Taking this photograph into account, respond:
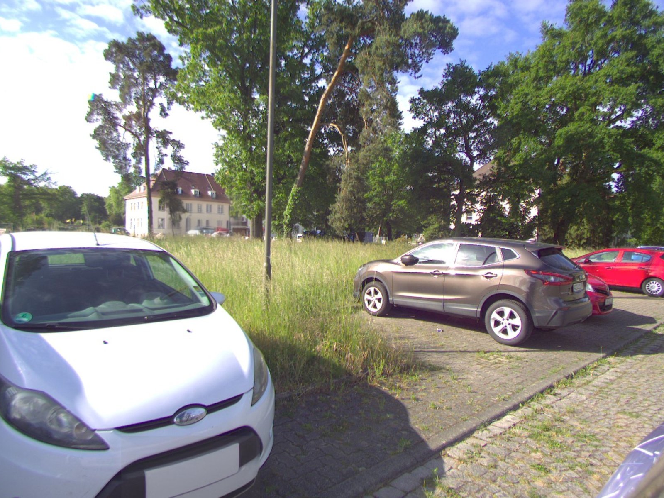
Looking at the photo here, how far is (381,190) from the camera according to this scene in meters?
63.0

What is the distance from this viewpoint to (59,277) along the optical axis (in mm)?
4218

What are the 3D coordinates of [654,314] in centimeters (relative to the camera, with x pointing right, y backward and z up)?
(715, -942, -140)

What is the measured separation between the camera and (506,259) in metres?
6.59

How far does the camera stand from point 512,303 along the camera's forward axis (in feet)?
21.0

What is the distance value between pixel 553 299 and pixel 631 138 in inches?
1626

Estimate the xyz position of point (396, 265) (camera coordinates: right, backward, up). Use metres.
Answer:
(1.23, -7.97, -0.30)

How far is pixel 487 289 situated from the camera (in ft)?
21.7

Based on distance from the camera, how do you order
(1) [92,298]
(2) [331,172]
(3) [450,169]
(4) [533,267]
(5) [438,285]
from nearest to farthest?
(1) [92,298] < (4) [533,267] < (5) [438,285] < (2) [331,172] < (3) [450,169]

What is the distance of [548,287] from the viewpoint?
608 cm

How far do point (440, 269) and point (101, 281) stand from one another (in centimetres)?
535

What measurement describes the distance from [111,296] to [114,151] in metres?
45.1

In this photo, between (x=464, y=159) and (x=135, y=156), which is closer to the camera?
(x=464, y=159)

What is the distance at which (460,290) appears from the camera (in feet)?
22.8

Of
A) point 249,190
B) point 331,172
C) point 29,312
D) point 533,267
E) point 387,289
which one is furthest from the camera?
point 249,190

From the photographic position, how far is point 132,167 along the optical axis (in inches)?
1743

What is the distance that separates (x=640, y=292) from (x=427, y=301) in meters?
10.6

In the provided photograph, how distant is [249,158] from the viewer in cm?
3378

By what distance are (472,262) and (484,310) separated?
0.79 m

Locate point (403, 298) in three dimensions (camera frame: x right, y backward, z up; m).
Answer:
(1.34, -7.81, -0.89)

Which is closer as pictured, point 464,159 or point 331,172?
point 331,172

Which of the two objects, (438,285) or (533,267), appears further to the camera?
(438,285)

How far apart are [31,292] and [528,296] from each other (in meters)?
6.14
